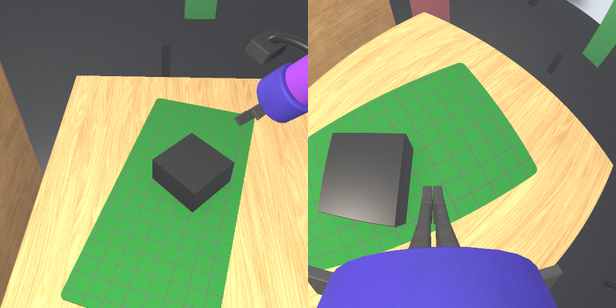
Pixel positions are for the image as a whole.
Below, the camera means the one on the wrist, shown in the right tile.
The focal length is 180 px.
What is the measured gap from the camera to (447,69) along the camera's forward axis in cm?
31.6

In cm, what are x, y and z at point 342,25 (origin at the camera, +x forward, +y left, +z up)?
(38.0, 35.7, 42.6)

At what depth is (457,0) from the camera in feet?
6.11

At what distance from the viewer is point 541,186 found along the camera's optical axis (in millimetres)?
268

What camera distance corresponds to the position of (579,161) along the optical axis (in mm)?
288

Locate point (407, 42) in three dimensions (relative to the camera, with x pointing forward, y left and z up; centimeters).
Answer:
(33.9, 11.1, 25.3)

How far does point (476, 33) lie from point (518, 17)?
836 mm

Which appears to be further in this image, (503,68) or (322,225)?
(503,68)

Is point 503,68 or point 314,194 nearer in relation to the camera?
point 314,194

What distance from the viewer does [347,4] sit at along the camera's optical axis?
1.103 ft

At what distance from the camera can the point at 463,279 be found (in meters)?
0.03

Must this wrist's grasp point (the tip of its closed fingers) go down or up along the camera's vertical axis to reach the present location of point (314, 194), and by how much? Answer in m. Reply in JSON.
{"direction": "down", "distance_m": 0.038}

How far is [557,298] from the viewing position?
952 mm

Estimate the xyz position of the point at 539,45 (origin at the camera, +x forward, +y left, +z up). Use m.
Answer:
(1.667, -0.936, 1.187)

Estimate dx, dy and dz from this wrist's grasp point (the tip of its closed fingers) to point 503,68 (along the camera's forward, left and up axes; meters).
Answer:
(0.197, -0.113, 0.203)

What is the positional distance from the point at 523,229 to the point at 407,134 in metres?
0.23

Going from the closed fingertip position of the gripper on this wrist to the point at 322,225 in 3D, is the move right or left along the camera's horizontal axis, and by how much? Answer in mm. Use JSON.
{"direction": "left", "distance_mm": 195}

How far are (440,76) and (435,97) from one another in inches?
1.96

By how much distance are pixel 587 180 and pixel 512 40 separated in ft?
6.16

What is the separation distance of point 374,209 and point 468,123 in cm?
18.8

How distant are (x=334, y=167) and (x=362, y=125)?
0.11m

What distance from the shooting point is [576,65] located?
5.412 feet

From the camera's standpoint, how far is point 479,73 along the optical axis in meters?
0.32
